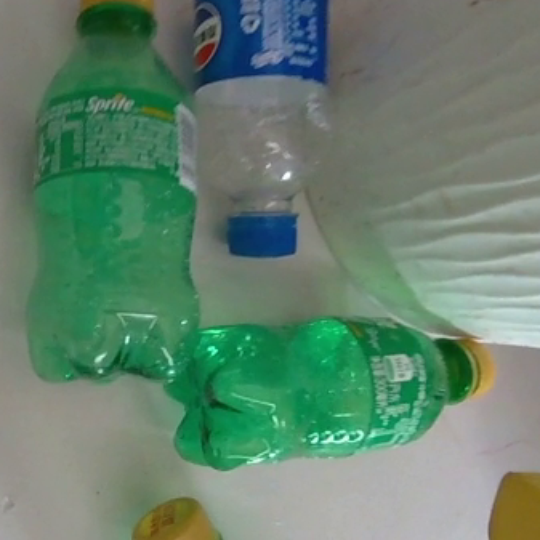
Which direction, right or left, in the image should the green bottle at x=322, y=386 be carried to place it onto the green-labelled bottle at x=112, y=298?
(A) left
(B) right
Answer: (A)
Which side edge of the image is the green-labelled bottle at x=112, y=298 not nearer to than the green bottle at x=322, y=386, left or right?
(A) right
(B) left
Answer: (A)
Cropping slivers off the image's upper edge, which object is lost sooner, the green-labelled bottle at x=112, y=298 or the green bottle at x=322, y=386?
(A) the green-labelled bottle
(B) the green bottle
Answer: (A)
